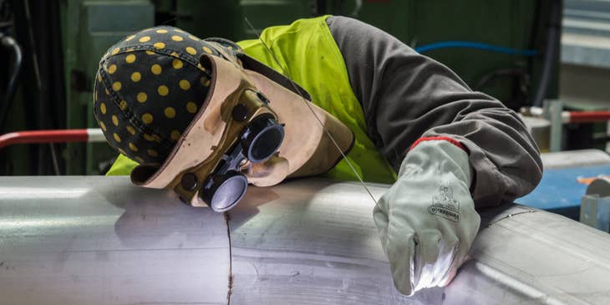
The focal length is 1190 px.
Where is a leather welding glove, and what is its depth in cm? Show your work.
Position in the image: (428, 217)
Endpoints: (411, 294), (441, 140)
Apparent span = sqrt((441 - 411)^2 + (294 - 140)^2) = 157 px
Actual span ≈ 19.0 cm
Depth = focal length * actual span / apparent span = 1190 * 19.0 / 157 = 144.0 cm
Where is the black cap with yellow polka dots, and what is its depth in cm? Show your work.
Position in the image: (152, 89)
Endpoints: (115, 148), (187, 33)
Apparent span = sqrt((187 - 115)^2 + (148 - 33)^2) = 136 px
Actual span ≈ 17.9 cm
Depth = focal length * actual span / apparent span = 1190 * 17.9 / 136 = 156.6 cm
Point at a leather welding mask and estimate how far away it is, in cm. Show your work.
Position in the image: (246, 138)
Endpoints: (131, 180), (322, 109)
Apparent span = sqrt((322 - 131)^2 + (180 - 109)^2) = 204 px
Actual span ≈ 26.5 cm
Depth = focal length * actual span / apparent span = 1190 * 26.5 / 204 = 154.6 cm
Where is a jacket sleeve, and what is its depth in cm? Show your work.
Position in the image: (435, 112)
Endpoints: (327, 22), (536, 184)
Apparent span = sqrt((536 - 327)^2 + (184 - 22)^2) = 264 px
Actual span ≈ 39.2 cm
Depth = focal length * actual span / apparent span = 1190 * 39.2 / 264 = 176.7 cm
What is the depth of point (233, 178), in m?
1.545
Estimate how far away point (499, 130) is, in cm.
162.5
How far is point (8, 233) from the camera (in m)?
1.539
